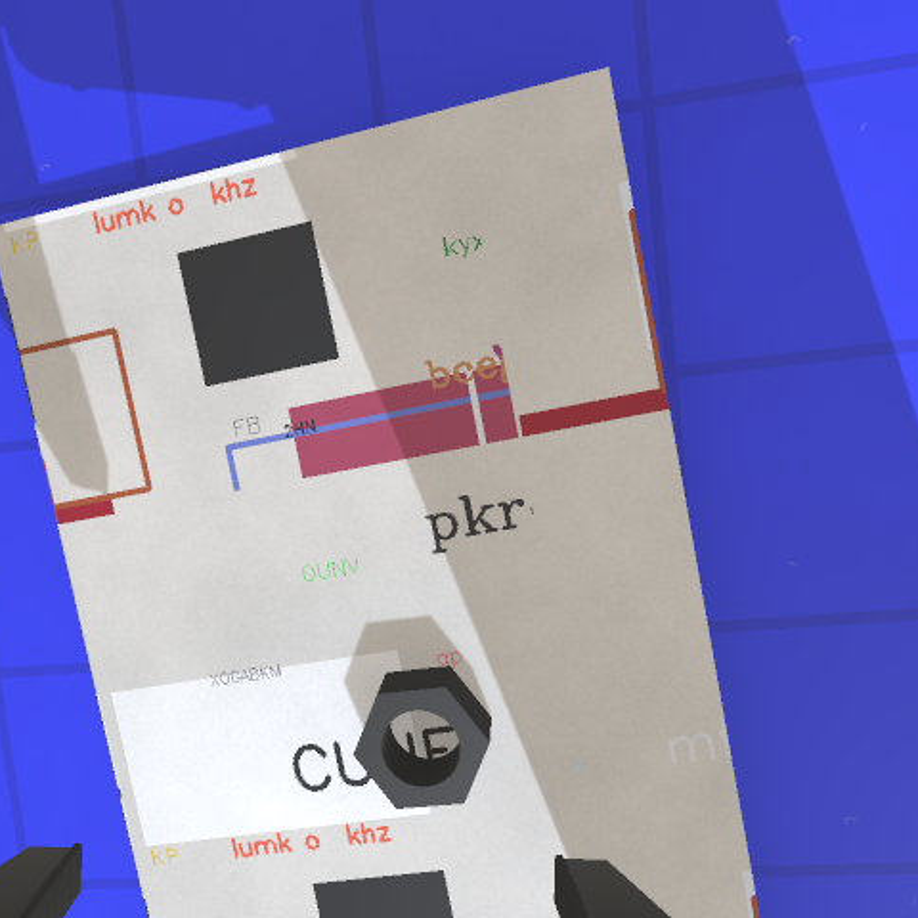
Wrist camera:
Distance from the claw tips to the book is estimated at 7.7 centimetres.
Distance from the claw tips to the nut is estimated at 5.3 centimetres.
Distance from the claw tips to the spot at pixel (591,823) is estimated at 7.9 centimetres.
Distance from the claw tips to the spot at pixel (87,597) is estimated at 9.5 centimetres.
